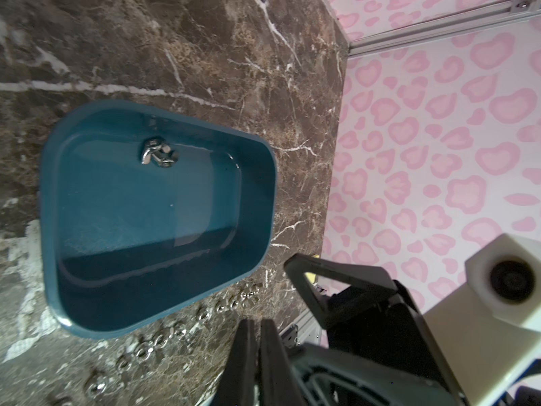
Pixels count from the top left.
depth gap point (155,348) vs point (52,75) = 10.4 cm
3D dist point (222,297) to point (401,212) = 55.9 cm
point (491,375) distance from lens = 11.6 cm
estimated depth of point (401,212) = 67.1 cm
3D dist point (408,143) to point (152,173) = 66.4 cm
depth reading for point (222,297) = 35.5 cm
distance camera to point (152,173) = 23.3 cm
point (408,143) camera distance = 65.0 cm
